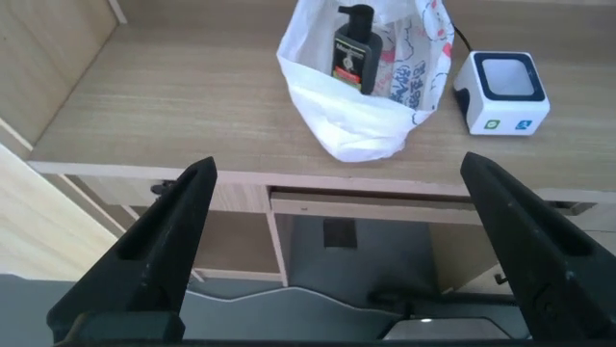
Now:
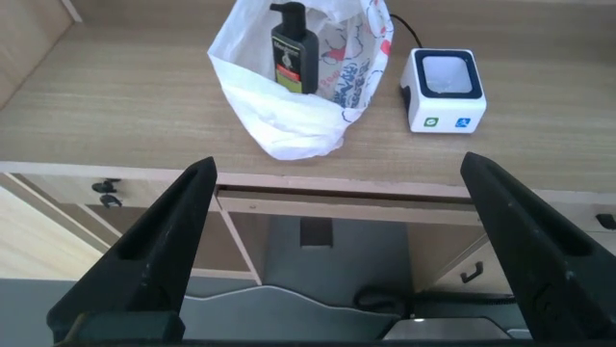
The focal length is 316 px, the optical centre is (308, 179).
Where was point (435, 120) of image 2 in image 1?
[496, 122]
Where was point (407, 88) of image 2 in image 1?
[464, 90]
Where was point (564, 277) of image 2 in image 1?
on the gripper
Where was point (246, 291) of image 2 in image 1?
[273, 292]
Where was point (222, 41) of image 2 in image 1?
[288, 43]
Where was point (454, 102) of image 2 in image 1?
[518, 105]
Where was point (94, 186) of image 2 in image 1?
[153, 188]
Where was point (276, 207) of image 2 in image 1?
[328, 209]
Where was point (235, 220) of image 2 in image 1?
[277, 222]
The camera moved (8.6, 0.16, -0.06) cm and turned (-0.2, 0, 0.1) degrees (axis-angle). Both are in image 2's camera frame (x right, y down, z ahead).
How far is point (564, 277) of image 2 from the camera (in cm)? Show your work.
In image 1: it moves with the camera, so can't triangulate
Estimated depth ~ 7.5 cm
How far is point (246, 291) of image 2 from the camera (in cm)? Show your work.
In image 1: (273, 292)
Lens distortion: small
Without the rotation = (273, 292) rotated by (0.2, 0, -0.1) degrees = (273, 291)
Shift in x = 273 - 246 = 27 px
Pixels from centre = 273 - 308 = -35 px
Depth = (focal length * move right - pixels from centre * move ahead) / shift = (316 * 8.6 - (-35) * (-0.06)) / 27 = (2717.6 - 2.1) / 27 = 2715.5 / 27 = 100.6 cm
